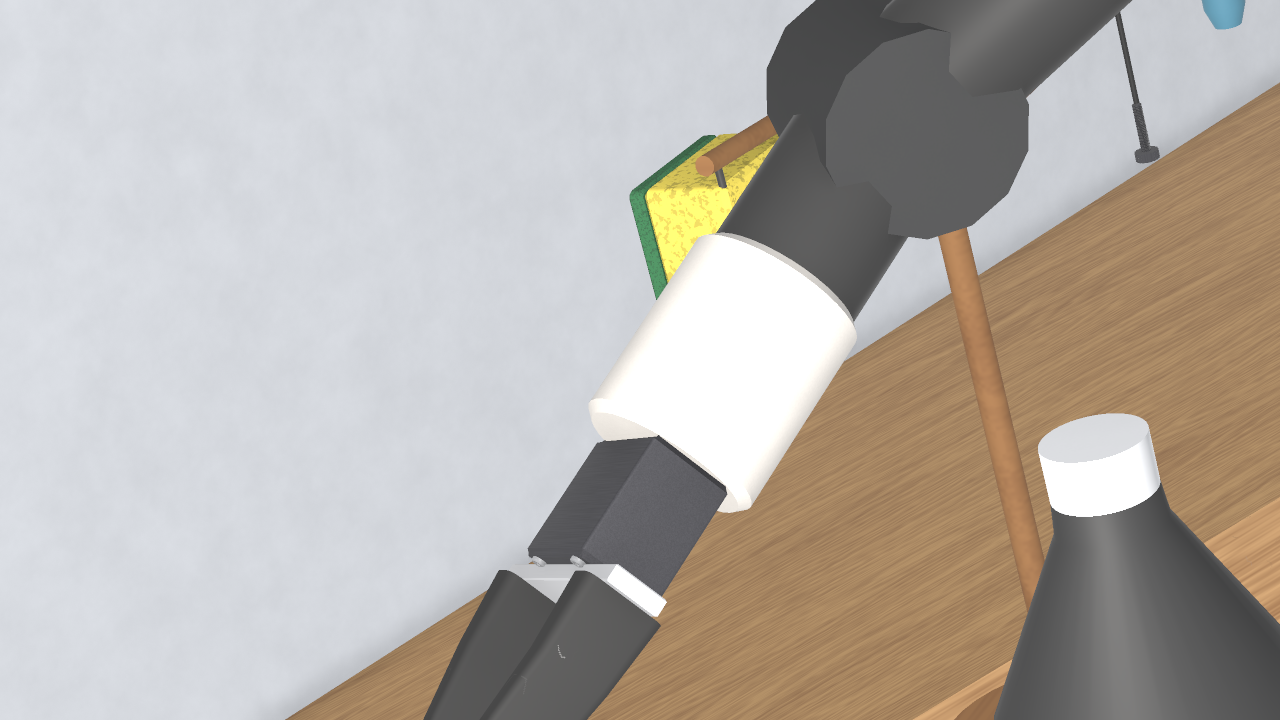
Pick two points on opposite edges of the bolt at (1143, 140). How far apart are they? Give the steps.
True size ≈ 2.3 cm
Opposite edges: (1137, 104), (1148, 162)
Size in pixels = √((1148 - 1137)² + (162 - 104)²) = 59 px
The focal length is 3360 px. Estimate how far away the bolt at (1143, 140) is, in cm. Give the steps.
Distance = focal length · true size / size in pixels = 3360 · 2.3 / 59 = 131.0 cm
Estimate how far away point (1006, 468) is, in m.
1.334
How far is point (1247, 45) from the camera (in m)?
4.911
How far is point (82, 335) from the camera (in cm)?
356.9
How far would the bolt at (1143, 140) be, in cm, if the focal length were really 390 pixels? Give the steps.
Distance = focal length · true size / size in pixels = 390 · 2.3 / 59 = 15.2 cm
